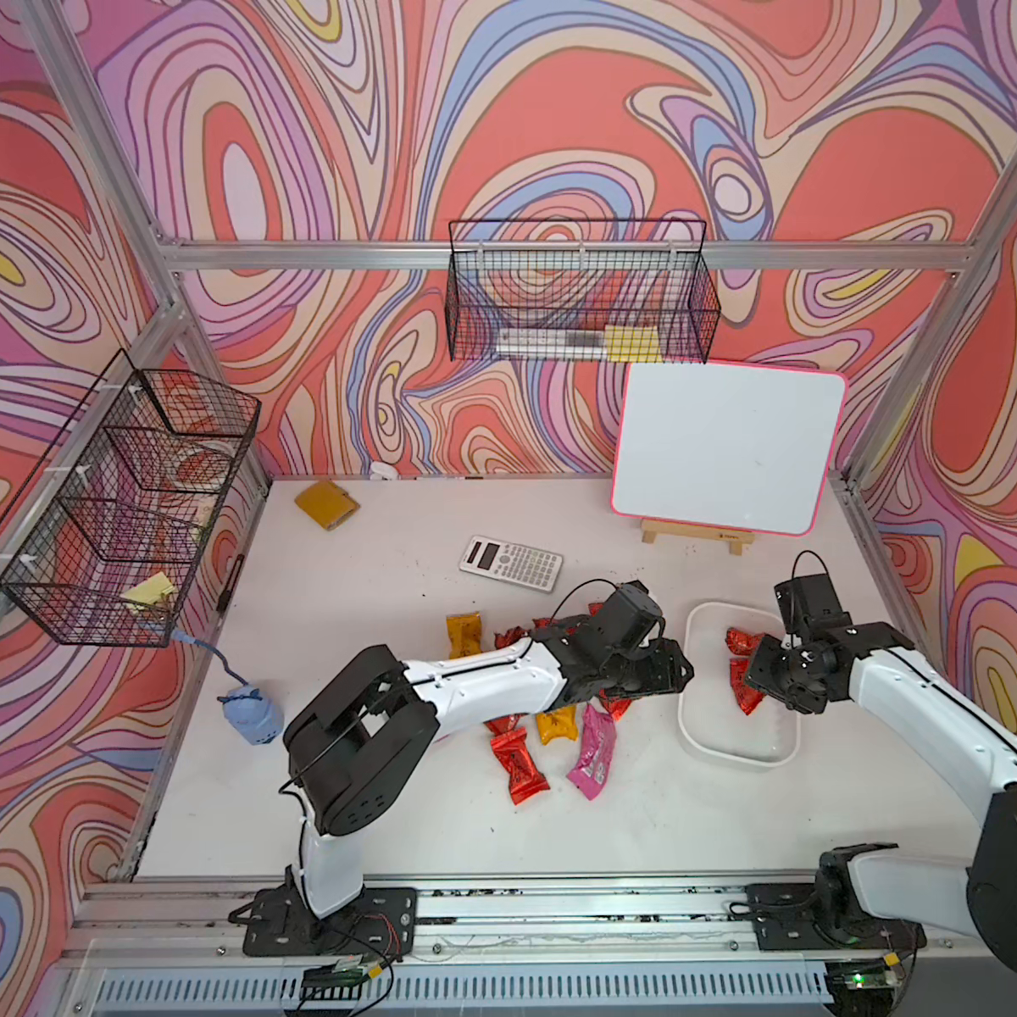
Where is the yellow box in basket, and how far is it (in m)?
(625, 343), 0.836 m
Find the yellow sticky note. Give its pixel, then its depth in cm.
(156, 586), 73.4 cm
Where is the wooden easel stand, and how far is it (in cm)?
(736, 538), 106.6 cm
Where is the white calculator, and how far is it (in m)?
(529, 566), 1.073 m
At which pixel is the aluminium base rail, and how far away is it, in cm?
(620, 947), 74.1 cm
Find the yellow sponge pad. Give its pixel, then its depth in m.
(325, 500), 1.181 m
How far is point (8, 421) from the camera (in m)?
0.661
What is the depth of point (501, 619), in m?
1.012
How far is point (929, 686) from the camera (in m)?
0.547
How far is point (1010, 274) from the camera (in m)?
0.863
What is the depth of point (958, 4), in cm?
71.6
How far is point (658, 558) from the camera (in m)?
1.106
